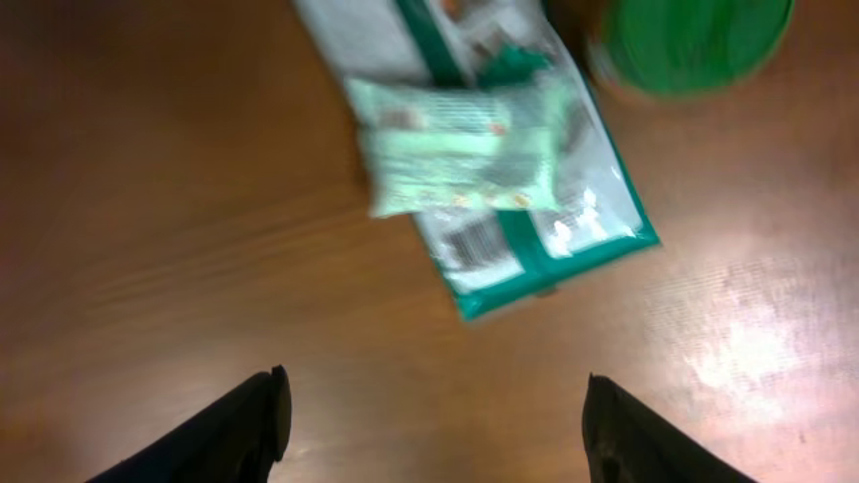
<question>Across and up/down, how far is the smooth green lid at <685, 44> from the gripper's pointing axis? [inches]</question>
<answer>Move 4.4 in right and 2.8 in up.</answer>
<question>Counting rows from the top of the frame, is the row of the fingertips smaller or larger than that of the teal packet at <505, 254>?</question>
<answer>The row number is larger for the fingertips.</answer>
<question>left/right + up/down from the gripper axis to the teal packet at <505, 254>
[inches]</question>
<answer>Move the gripper 2.1 in right and 2.3 in down.</answer>
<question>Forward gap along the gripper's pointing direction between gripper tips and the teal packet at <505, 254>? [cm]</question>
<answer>19.1 cm more.</answer>
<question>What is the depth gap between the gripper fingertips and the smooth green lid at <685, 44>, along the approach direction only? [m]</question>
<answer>Around 0.134 m to go.</answer>
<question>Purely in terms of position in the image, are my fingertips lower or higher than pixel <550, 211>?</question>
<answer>In the image, the fingertips appear lower than pixel <550, 211>.</answer>
